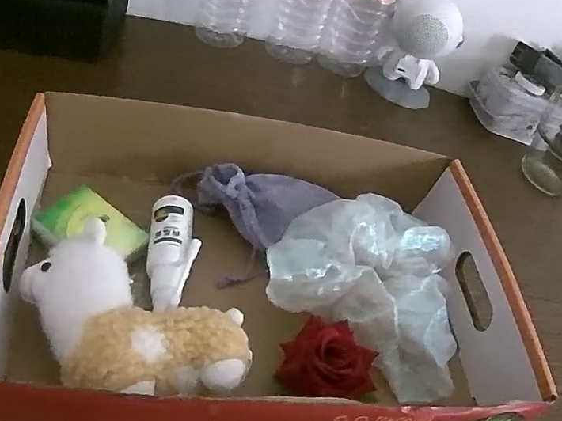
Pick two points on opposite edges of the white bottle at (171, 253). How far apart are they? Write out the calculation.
Actual size ≈ 3.1 cm
Edges: (147, 251), (195, 255)
Size in pixels = √((195 - 147)² + (255 - 251)²) = 48 px
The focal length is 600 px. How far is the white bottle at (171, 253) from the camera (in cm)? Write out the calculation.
Distance = focal length × actual size / size in pixels = 600 × 3.1 / 48 = 38.8 cm
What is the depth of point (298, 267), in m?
0.367
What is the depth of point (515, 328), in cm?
35.9
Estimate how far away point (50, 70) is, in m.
0.522
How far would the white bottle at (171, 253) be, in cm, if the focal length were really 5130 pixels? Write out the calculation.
Distance = focal length × actual size / size in pixels = 5130 × 3.1 / 48 = 331.3 cm
